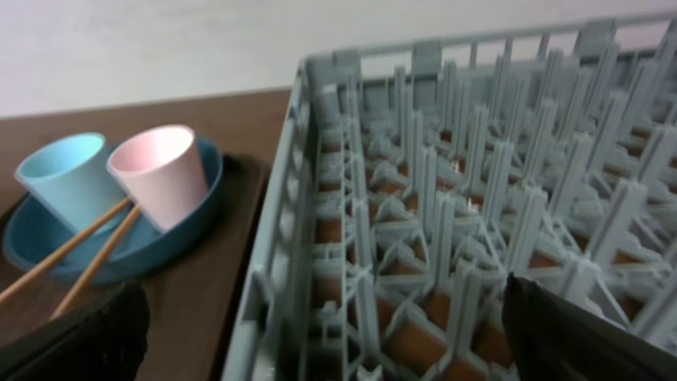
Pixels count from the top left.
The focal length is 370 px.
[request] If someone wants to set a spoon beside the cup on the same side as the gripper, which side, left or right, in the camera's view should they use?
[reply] Right.
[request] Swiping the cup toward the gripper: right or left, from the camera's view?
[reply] Right.
